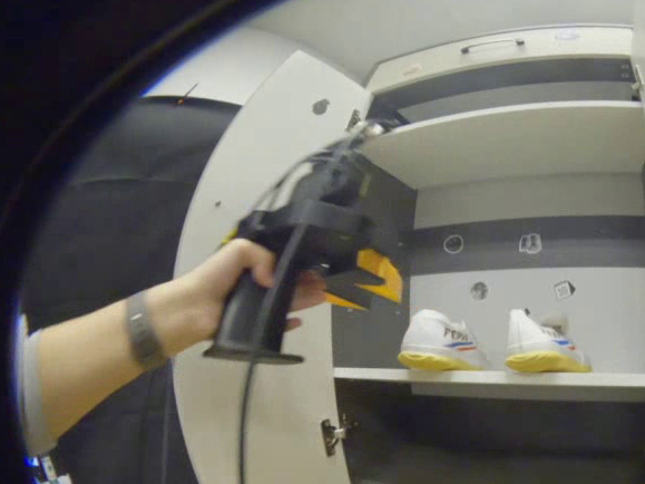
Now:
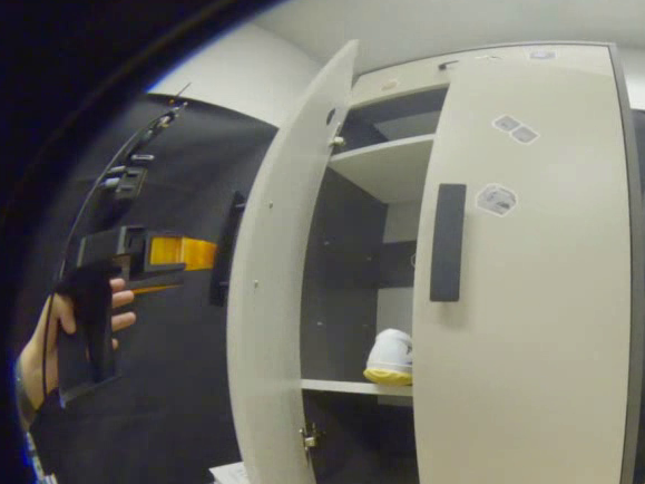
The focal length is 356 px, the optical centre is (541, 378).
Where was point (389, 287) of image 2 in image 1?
[422, 273]
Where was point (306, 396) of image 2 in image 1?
[339, 385]
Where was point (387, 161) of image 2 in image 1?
[410, 144]
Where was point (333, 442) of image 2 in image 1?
[364, 434]
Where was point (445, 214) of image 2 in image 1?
moved
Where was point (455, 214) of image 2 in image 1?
moved
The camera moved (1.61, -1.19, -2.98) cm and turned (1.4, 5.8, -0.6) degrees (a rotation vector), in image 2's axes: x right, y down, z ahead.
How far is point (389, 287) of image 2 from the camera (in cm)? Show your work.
Match in image 1: (422, 273)
Lens distortion: too large to triangulate
Depth ≈ 71.7 cm
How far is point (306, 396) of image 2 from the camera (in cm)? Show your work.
Match in image 1: (339, 385)
Lens distortion: too large to triangulate
Depth ≈ 47.5 cm
